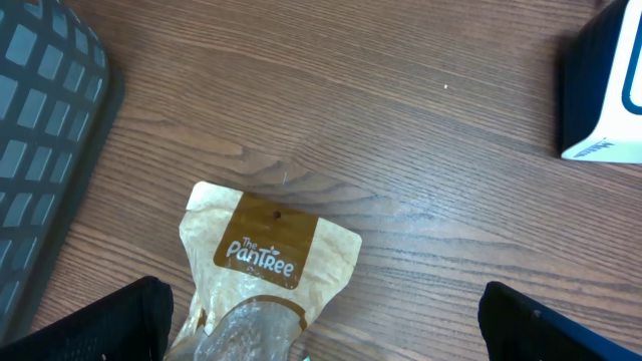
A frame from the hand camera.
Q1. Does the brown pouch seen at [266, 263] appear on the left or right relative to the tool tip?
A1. left

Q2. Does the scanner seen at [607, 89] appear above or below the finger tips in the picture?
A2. above

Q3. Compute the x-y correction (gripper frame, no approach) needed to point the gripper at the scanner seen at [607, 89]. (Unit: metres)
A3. 0.208 metres to the right and 0.029 metres up

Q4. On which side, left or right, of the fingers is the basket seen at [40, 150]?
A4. left

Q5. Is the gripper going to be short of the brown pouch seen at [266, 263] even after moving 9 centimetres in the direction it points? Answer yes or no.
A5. yes

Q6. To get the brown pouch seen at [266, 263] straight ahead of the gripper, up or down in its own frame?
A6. down

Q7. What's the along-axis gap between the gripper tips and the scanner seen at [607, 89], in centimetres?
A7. around 17.0 centimetres

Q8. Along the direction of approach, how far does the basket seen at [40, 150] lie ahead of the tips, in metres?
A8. around 0.150 metres

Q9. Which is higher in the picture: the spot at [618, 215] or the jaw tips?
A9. the spot at [618, 215]

